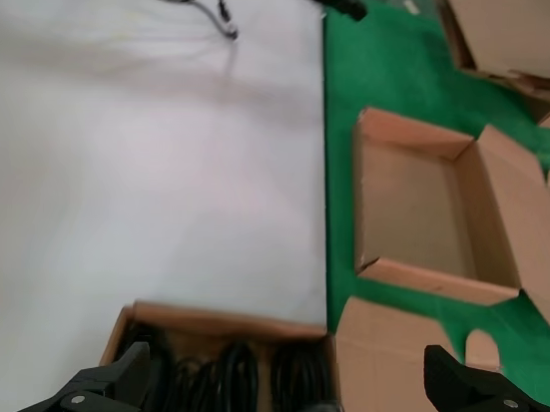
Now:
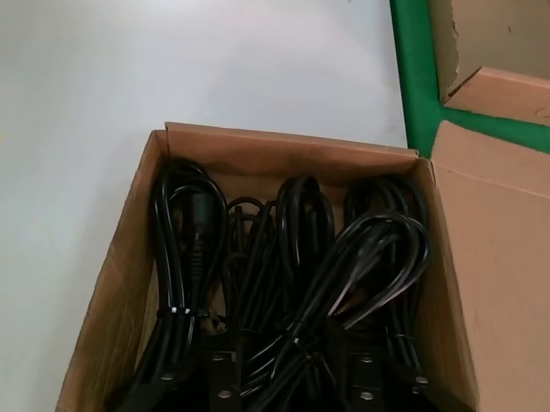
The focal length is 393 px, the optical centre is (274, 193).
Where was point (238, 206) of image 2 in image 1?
[182, 368]
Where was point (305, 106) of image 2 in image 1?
[247, 273]
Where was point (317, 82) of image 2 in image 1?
[258, 251]
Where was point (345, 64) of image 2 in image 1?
[282, 235]
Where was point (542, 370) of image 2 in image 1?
out of view
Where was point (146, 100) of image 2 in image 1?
[118, 265]
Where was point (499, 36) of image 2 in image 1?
[405, 214]
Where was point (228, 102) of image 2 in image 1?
[184, 268]
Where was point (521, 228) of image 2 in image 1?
[403, 391]
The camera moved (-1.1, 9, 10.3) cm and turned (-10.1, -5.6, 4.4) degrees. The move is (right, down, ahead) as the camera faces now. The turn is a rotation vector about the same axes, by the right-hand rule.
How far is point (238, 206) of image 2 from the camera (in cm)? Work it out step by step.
Match in image 1: (182, 368)
Lens distortion: small
Without the rotation = (182, 368) rotated by (10.1, 5.6, -4.4) degrees = (236, 293)
Parallax in y = 293 − 206 = 87 px
Pixels from centre = 293 − 193 = 100 px
Depth = (focal length × move down − pixels from centre × move ahead) / parallax = (393 × 9 − 100 × 10.3) / 87 = (3537 − 1030) / 87 = 2507 / 87 = 28.8 cm
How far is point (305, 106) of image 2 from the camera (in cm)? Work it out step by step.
Match in image 1: (247, 273)
Lens distortion: small
Without the rotation = (247, 273) rotated by (10.1, 5.6, -4.4) degrees = (289, 203)
Parallax in y = 203 − 106 = 97 px
Pixels from centre = 203 − 193 = 10 px
Depth = (focal length × move down − pixels from centre × move ahead) / parallax = (393 × 9 − 10 × 10.3) / 97 = (3537 − 103) / 97 = 3434 / 97 = 35.4 cm
